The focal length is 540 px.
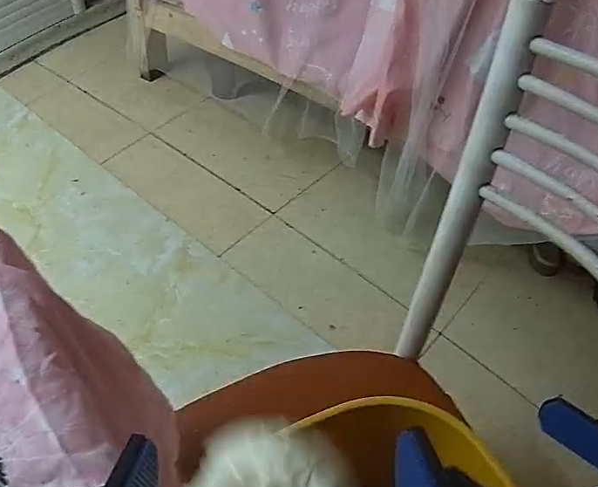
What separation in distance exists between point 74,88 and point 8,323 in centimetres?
169.4

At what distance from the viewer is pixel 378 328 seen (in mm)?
1139

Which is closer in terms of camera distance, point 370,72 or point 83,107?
point 370,72

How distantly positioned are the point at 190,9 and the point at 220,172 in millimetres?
481

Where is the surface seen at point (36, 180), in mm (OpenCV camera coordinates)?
(-746, -199, 1400)

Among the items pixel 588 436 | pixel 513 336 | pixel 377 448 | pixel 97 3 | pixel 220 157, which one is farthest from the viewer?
pixel 97 3

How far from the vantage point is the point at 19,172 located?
142.3 cm

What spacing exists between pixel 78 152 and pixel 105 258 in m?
0.437

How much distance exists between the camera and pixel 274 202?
4.470 feet

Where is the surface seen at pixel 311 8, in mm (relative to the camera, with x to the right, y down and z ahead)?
(34, -549, 1163)

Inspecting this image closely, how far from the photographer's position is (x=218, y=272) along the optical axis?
1.215 meters

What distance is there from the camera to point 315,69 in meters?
1.215

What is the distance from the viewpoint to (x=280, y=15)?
3.989 ft

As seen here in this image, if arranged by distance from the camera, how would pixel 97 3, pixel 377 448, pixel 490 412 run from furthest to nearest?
pixel 97 3, pixel 490 412, pixel 377 448

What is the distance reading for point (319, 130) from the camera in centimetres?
130.6

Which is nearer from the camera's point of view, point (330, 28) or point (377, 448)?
point (377, 448)

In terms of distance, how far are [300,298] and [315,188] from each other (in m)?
0.350

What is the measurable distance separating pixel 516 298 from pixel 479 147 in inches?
34.95

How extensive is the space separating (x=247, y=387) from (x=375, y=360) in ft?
0.503

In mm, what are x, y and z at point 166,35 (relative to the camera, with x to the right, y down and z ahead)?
(-401, -660, 1555)

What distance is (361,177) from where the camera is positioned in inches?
56.52

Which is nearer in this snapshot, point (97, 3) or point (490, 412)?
point (490, 412)

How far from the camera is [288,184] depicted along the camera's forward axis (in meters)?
1.410
